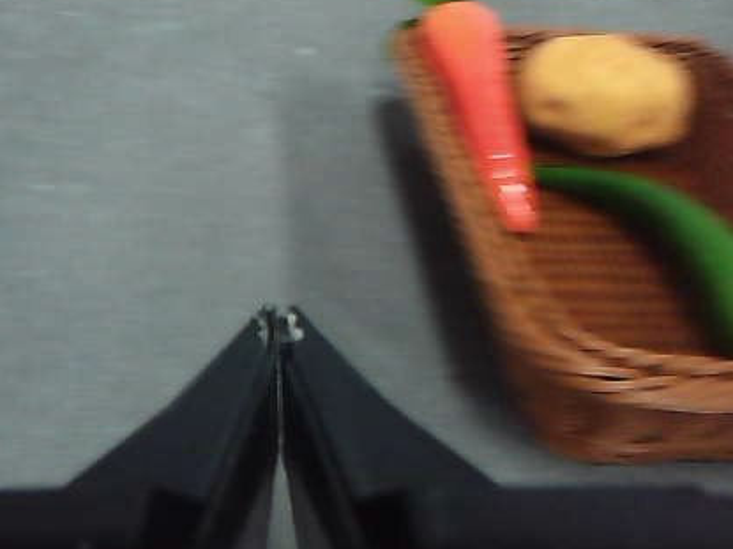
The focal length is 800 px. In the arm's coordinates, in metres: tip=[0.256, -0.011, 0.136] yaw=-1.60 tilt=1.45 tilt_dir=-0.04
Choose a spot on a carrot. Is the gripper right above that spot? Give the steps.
Carrot: at (483, 101)
Going straight down, the gripper lands: below the image
Gap right in the image ≈ 0.107 m
Gap up in the image ≈ 0.266 m
Image right, in the arm's axes = (cos(yaw), sin(yaw)) = (cos(-1.60), sin(-1.60)) = (-0.029, -1.000)
Image up, in the arm's axes = (-sin(yaw), cos(yaw)) = (1.000, -0.029)
Move = gap right × image right + gap up × image up = 0.107 × (-0.029, -1.000) + 0.266 × (1.000, -0.029) = (0.263, -0.115) m
Goal = tip + move = (0.256, -0.011) + (0.263, -0.115) = (0.519, -0.126) m
Length of the move = √(0.263² + (-0.115)²) = 0.287 m
Lined up (within 0.02 m)? 0.287 ≥ 0.02, so no
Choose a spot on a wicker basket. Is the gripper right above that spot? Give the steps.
Wicker basket: at (585, 385)
Going straight down, the gripper lands: below the image
Gap right in the image ≈ 0.092 m
Gap up in the image ≈ 0.068 m
Image right, in the arm's axes = (cos(yaw), sin(yaw)) = (cos(-1.60), sin(-1.60)) = (-0.029, -1.000)
Image up, in the arm's axes = (-sin(yaw), cos(yaw)) = (1.000, -0.029)
Move = gap right × image right + gap up × image up = 0.092 × (-0.029, -1.000) + 0.068 × (1.000, -0.029) = (0.065, -0.094) m
Goal = tip + move = (0.256, -0.011) + (0.065, -0.094) = (0.321, -0.105) m
Length of the move = √(0.065² + (-0.094)²) = 0.114 m
Lined up (within 0.02 m)? 0.114 ≥ 0.02, so no
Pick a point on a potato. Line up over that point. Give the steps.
Potato: at (606, 94)
Going straight down, the gripper lands: below the image
Gap right in the image ≈ 0.178 m
Gap up in the image ≈ 0.287 m
Image right, in the arm's axes = (cos(yaw), sin(yaw)) = (cos(-1.60), sin(-1.60)) = (-0.029, -1.000)
Image up, in the arm's axes = (-sin(yaw), cos(yaw)) = (1.000, -0.029)
Move = gap right × image right + gap up × image up = 0.178 × (-0.029, -1.000) + 0.287 × (1.000, -0.029) = (0.282, -0.186) m
Goal = tip + move = (0.256, -0.011) + (0.282, -0.186) = (0.538, -0.197) m
Length of the move = √(0.282² + (-0.186)²) = 0.338 m
Lined up already (within 0.02 m)? 0.338 ≥ 0.02, so no
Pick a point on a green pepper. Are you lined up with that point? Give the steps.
Green pepper: at (691, 251)
Going straight down, the gripper lands: below the image
Gap right in the image ≈ 0.176 m
Gap up in the image ≈ 0.171 m
Image right, in the arm's axes = (cos(yaw), sin(yaw)) = (cos(-1.60), sin(-1.60)) = (-0.029, -1.000)
Image up, in the arm's axes = (-sin(yaw), cos(yaw)) = (1.000, -0.029)
Move = gap right × image right + gap up × image up = 0.176 × (-0.029, -1.000) + 0.171 × (1.000, -0.029) = (0.166, -0.181) m
Goal = tip + move = (0.256, -0.011) + (0.166, -0.181) = (0.422, -0.192) m
Length of the move = √(0.166² + (-0.181)²) = 0.246 m
Lined up (within 0.02 m)? 0.246 ≥ 0.02, so no
